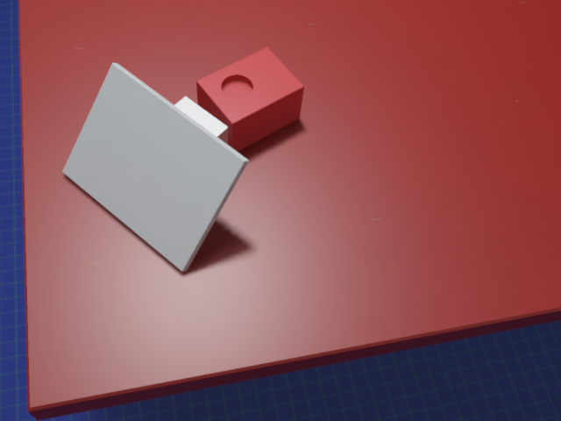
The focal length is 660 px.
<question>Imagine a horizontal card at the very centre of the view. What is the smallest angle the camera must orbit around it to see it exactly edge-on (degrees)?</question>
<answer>about 59 deg</answer>
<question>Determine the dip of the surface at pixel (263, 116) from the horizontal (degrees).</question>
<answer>about 90 deg</answer>
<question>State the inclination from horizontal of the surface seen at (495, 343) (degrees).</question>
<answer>about 0 deg</answer>
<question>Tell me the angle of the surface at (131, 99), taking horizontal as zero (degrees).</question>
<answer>about 46 deg</answer>
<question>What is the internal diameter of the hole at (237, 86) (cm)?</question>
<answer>about 3 cm</answer>
